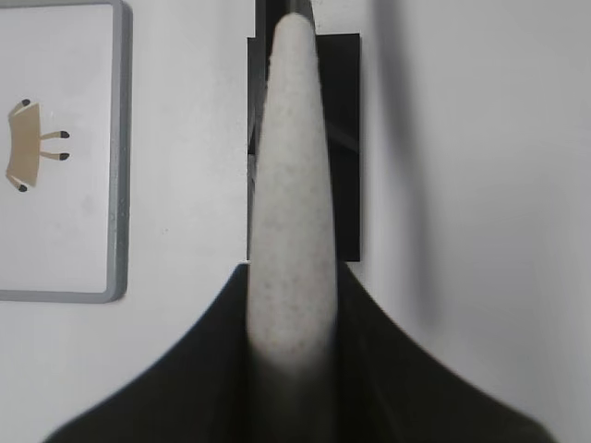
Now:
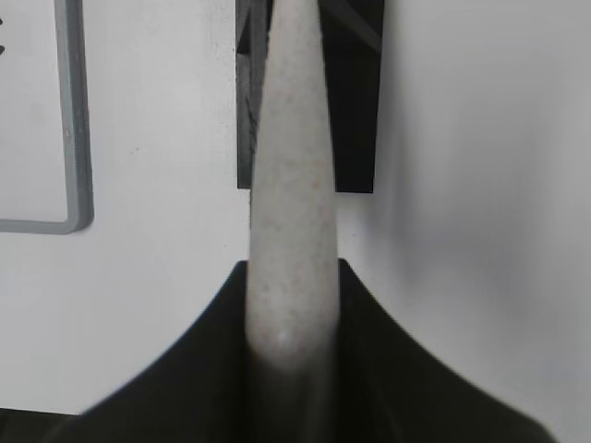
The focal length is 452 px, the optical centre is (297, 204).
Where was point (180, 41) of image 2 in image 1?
[205, 146]
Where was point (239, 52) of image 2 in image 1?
[249, 153]
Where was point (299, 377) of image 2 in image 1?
moved
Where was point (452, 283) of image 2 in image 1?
[432, 340]
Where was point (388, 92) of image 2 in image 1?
[366, 180]
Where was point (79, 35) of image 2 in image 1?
[128, 144]
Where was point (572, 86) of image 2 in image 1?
[509, 172]
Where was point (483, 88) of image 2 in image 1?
[440, 175]
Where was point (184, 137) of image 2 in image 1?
[205, 219]
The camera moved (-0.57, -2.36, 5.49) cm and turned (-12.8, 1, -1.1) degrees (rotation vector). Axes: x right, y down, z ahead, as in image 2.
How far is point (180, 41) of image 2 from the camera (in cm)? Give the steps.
In image 1: (205, 146)
Lens distortion: small
Without the rotation = (205, 146) rotated by (12.8, -1, 1.1) degrees = (193, 36)
Parallax in x = 193 - 180 = 13 px
Pixels from centre = 193 - 297 = -104 px
Depth = (focal length · move right - pixels from centre · move ahead) / parallax = (452 · (-0.57) - (-104) · 5.49) / 13 = (-257.64 - (-570.96)) / 13 = 313.32 / 13 = 24.1 cm
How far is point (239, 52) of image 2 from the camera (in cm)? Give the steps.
In image 1: (249, 153)
Lens distortion: small
Without the rotation = (249, 153) rotated by (12.8, -1, 1.1) degrees = (240, 45)
Parallax in y = 45 - 52 = -7 px, too small to triangulate
Depth ≈ 22.9 cm
